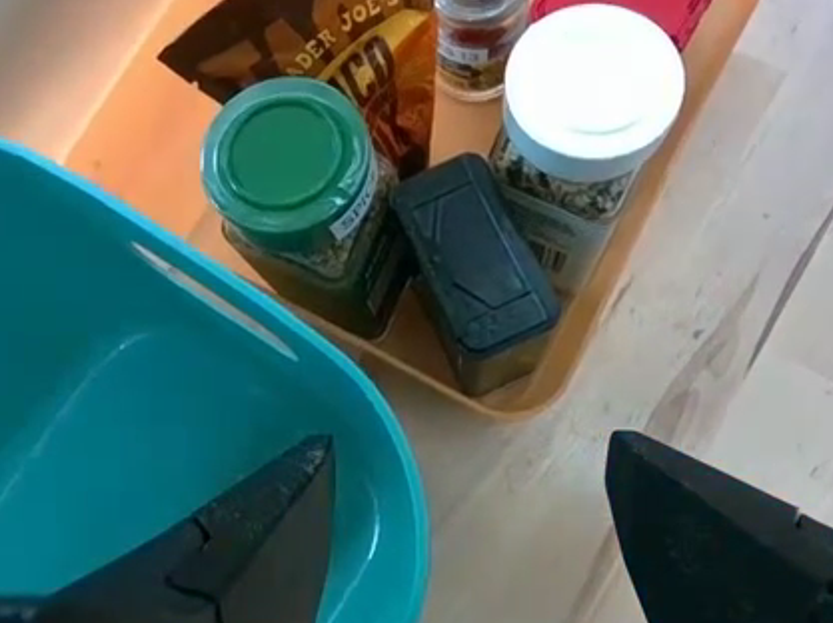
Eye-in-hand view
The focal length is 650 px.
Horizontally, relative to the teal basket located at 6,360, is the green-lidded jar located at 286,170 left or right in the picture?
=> right
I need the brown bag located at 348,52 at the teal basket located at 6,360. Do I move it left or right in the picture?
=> left
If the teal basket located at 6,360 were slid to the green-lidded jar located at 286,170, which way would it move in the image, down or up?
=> up
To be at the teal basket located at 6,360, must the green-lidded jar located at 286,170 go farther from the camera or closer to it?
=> farther
